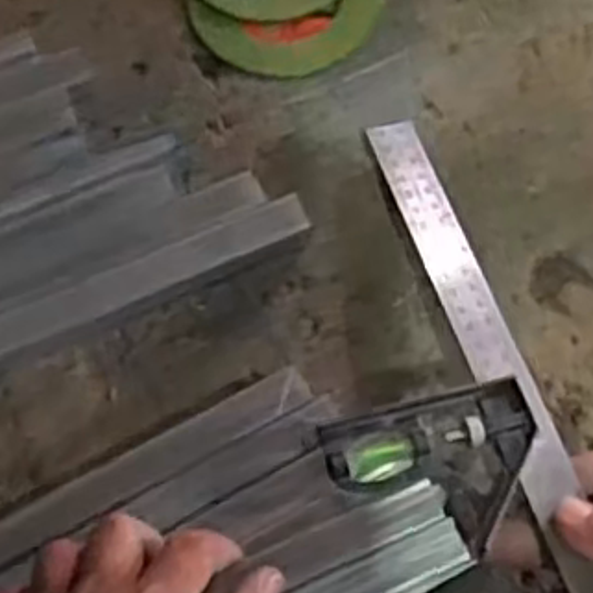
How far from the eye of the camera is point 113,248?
1.852 ft

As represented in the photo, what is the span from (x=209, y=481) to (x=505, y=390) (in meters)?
0.142

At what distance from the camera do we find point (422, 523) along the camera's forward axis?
487 millimetres

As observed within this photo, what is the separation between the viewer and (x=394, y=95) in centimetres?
59.9

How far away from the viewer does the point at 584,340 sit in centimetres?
55.1

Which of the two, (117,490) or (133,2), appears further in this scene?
(133,2)

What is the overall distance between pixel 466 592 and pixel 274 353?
0.148 m

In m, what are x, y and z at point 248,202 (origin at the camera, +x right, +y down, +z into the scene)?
(-0.024, -0.047, 0.560)

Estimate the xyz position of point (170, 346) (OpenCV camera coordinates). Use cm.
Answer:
(-6.3, 2.5, 56.2)

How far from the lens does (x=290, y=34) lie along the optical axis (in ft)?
1.987

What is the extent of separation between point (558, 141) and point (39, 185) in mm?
269

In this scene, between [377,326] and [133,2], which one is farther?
[133,2]

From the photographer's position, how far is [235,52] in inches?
23.82

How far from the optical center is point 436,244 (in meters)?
0.538

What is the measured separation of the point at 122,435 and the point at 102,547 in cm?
9.5

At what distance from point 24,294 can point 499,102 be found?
0.266 m

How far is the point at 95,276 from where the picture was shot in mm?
563

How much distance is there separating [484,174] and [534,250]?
49mm

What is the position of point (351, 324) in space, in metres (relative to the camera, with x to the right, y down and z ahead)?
(0.028, 0.014, 0.560)

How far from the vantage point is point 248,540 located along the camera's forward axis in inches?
19.64
